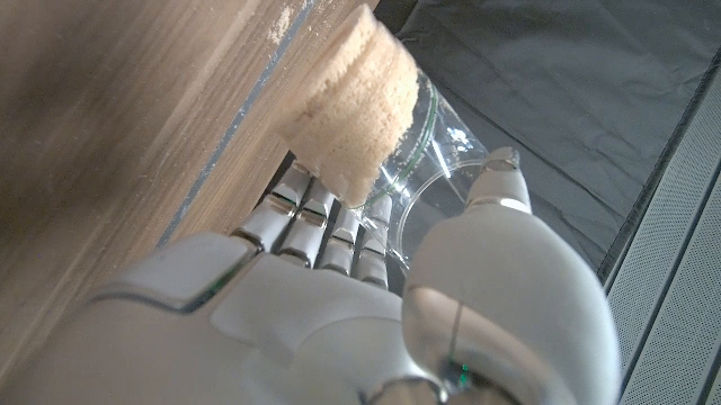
1. Pixel (273, 102) nearer to the lens than pixel (456, 56)?
yep
2. What's the camera depth reading for pixel (578, 196)? Use millimeters.
655
3. Can you tell how far pixel (163, 114) is from the camera? Use millimeters.
175
4. How far from the camera would you say pixel (398, 26) is? Use millimeters.
581
5. Please tell me the depth of pixel (462, 36) as seen from the camera. Use millimeters.
598
6. Estimate depth: pixel (648, 353). Use millimeters.
1063
7. What's the straight distance from pixel (648, 353) over to pixel (462, 36)? Use millimeters.
1433
